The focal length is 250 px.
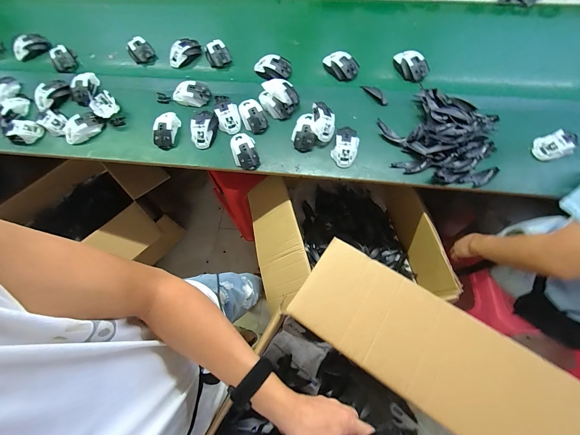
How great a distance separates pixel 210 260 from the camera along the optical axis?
54.46 inches

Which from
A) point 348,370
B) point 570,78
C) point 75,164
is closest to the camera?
point 348,370

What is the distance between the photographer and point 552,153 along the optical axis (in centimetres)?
66.5

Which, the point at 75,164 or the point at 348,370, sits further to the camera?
the point at 75,164

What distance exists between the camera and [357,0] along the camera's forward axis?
3.023 feet

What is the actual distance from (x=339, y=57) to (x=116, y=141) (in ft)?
2.375

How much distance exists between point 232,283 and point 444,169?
2.069ft

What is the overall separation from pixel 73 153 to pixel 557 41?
1.647 metres

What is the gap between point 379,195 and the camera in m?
0.968

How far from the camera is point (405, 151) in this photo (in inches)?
27.83

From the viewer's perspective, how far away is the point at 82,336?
0.227 meters

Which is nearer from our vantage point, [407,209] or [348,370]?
[348,370]

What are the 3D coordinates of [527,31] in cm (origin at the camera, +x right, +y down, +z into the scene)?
(85.1, -66.5, 91.0)

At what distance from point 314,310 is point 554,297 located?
1.953ft

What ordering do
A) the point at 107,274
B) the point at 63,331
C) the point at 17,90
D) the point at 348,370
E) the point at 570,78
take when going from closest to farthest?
the point at 63,331 < the point at 107,274 < the point at 348,370 < the point at 17,90 < the point at 570,78

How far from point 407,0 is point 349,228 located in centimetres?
84.1

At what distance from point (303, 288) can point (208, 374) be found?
213 mm

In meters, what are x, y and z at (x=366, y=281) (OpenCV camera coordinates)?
(0.147, 0.122, 0.487)

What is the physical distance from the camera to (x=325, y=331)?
444 mm

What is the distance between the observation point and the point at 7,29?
1.096 m

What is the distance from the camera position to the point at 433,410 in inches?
15.06

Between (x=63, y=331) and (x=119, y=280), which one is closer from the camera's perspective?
(x=63, y=331)

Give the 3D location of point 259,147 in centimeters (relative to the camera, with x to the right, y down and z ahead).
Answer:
(-9.0, -20.5, 74.1)
